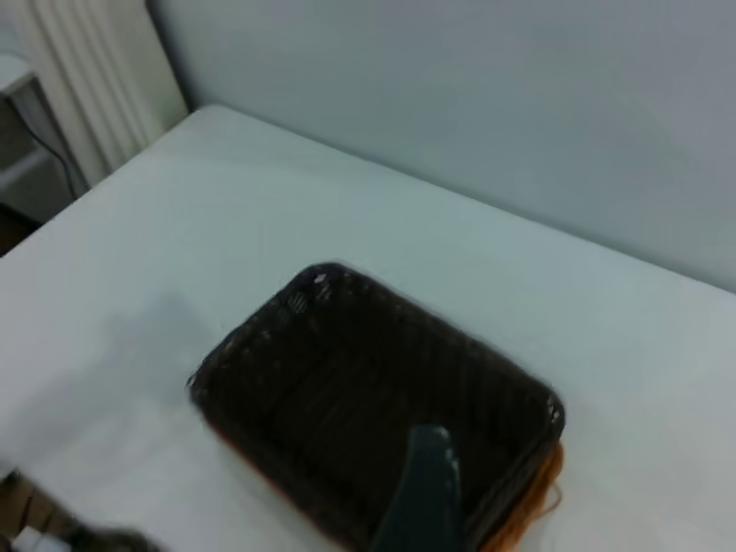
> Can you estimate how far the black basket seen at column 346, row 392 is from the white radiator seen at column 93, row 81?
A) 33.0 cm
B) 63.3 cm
B) 63.3 cm
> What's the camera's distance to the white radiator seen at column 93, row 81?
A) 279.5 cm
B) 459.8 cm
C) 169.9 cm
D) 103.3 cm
D) 103.3 cm
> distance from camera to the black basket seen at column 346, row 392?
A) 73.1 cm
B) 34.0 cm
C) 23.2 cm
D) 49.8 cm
A) 73.1 cm
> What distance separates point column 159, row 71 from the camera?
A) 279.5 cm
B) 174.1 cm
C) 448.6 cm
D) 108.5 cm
D) 108.5 cm
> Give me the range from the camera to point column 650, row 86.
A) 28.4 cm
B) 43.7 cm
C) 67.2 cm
C) 67.2 cm
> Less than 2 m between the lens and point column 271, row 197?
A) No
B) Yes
B) Yes
